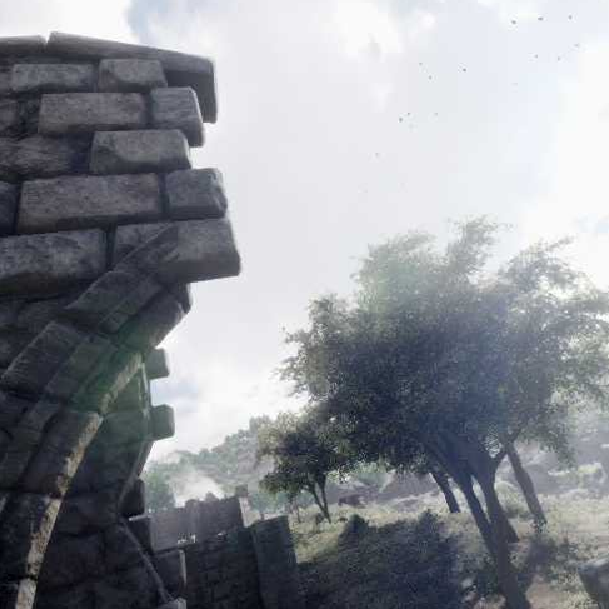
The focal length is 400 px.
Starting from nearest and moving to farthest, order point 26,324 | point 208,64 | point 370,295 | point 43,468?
point 43,468, point 26,324, point 208,64, point 370,295

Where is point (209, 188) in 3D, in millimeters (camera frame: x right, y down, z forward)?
(-566, -697, 2443)

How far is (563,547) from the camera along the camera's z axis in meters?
11.3

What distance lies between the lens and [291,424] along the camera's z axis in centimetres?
3453

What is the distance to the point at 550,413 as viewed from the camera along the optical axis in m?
10.2

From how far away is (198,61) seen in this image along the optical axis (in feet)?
10.7

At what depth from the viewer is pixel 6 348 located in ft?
6.05

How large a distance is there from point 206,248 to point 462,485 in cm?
1135

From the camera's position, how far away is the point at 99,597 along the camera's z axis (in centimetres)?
389

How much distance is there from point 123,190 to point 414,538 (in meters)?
18.0

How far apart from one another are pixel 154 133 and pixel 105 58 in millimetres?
1023

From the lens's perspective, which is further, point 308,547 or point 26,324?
point 308,547

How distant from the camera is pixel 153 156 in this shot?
2.55 meters

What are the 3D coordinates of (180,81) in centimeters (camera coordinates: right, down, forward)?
(-98, -177, 326)

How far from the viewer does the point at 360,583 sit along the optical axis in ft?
46.0

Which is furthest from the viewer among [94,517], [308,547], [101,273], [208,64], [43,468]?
[308,547]

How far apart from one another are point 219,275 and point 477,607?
12.1 metres

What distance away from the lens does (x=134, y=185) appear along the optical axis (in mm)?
2413

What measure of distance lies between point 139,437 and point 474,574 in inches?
467

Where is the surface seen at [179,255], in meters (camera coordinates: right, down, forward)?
(-0.66, -0.26, 2.17)

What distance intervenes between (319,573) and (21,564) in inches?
737

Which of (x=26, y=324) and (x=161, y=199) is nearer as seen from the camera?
(x=26, y=324)

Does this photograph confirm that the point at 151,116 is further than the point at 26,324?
Yes
